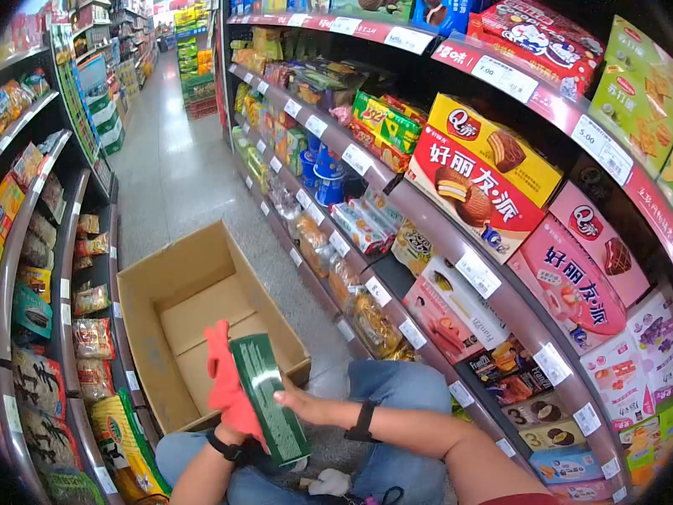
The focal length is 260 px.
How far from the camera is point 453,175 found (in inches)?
14.66

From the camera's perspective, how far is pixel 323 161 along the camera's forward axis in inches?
27.99

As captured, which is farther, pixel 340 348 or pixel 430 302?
pixel 340 348

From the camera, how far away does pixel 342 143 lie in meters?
0.546

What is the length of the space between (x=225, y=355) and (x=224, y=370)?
2.3cm

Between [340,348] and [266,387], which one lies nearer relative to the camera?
[266,387]

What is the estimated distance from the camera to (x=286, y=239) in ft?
3.948

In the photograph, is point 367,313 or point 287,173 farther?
point 287,173

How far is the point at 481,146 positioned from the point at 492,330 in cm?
31.9

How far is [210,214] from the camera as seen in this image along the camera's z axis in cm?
128.9

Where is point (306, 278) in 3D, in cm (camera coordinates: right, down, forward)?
(-12.9, 10.9, 109.2)

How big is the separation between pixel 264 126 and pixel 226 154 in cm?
81.2

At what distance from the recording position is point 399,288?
652mm

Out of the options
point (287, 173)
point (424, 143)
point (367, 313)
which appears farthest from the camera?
point (287, 173)

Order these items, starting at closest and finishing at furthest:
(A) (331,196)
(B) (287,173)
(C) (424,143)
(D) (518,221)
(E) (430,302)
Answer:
(D) (518,221), (C) (424,143), (E) (430,302), (A) (331,196), (B) (287,173)

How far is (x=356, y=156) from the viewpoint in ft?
1.716

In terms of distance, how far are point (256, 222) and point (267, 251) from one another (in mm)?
195

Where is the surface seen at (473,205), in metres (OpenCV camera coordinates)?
(0.217, -0.072, 0.362)

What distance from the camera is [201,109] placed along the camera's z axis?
1.798m

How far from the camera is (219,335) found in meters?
0.355

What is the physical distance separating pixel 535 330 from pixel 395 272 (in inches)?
16.55

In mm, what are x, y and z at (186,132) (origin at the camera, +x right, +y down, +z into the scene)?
(-1307, -1025, 1787)

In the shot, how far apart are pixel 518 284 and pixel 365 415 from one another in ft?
1.050
